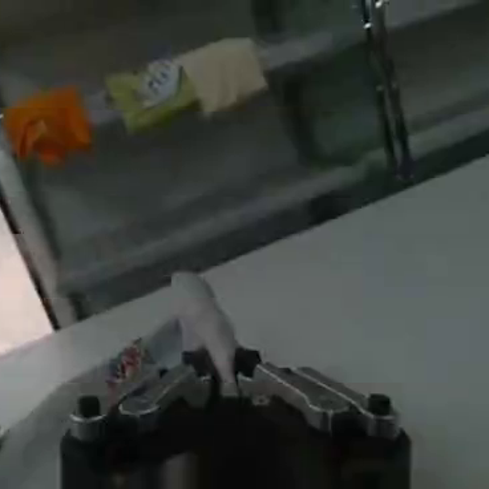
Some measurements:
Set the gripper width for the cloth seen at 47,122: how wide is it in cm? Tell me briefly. It measures about 18.0 cm.
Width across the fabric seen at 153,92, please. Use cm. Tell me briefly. My estimate is 13.0 cm.
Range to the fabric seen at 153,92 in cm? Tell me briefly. 106.1 cm or so.
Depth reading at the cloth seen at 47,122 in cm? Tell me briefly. Approximately 100.3 cm.
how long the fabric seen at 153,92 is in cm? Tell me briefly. Around 18.7 cm, longest side.
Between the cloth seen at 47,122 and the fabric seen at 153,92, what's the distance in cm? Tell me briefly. Roughly 26.2 cm.
